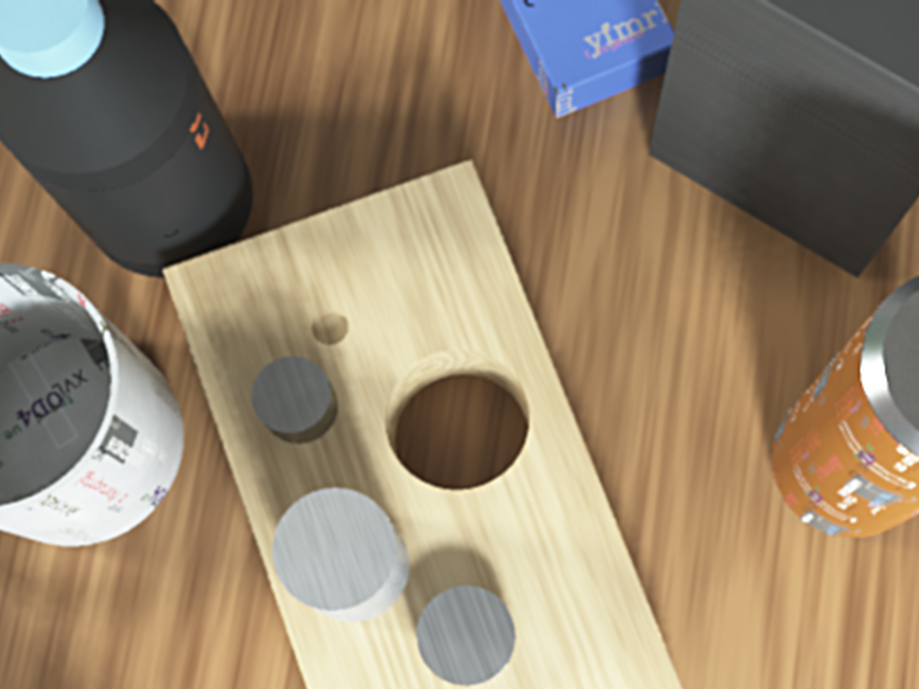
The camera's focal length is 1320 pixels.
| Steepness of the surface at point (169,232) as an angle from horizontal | 90 degrees |
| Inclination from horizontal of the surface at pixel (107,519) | 89 degrees |
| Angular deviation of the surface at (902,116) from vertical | 0 degrees |
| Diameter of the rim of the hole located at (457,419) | 0.047 metres |
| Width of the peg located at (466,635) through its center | 0.031 metres |
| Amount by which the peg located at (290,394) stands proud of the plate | 0.017 metres |
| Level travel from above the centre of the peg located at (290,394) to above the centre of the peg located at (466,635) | 0.093 metres |
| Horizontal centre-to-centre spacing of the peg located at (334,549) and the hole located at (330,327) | 0.080 metres |
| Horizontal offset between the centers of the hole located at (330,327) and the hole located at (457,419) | 0.052 metres |
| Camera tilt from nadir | 16 degrees |
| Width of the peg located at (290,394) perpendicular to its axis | 0.025 metres |
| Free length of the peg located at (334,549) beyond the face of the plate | 0.043 metres |
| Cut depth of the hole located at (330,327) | 0.004 metres |
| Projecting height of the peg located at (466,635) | 0.010 metres |
